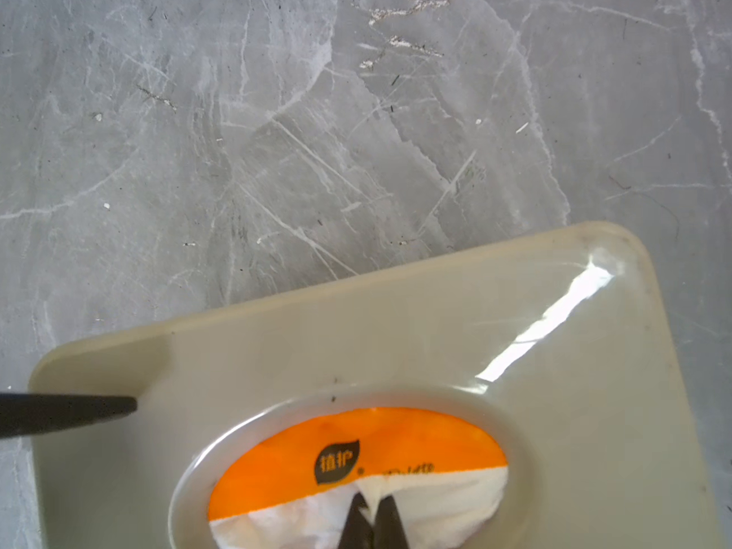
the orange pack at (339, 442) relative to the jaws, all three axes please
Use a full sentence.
Using the gripper's own axes, the move from the fingertips to the orange pack at (339, 442) is 1 centimeter left, 0 centimeters up and 2 centimeters forward.
